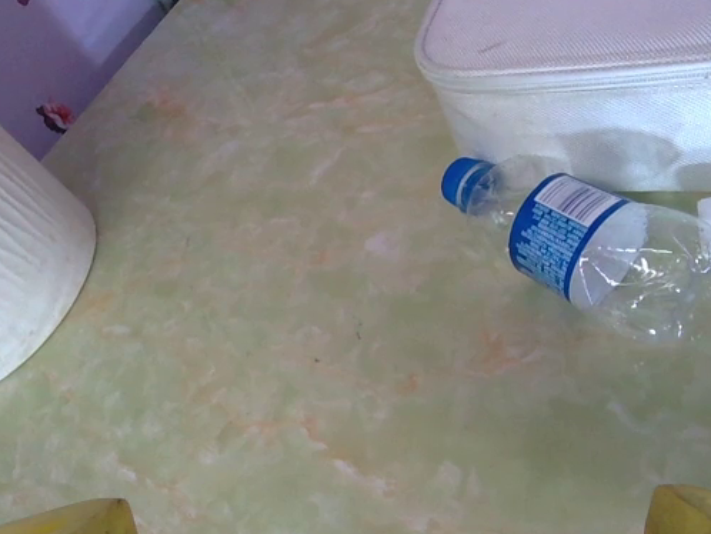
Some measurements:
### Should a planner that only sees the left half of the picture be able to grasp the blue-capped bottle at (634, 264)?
no

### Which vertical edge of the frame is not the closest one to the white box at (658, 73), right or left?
left

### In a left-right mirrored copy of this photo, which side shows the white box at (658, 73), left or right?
left

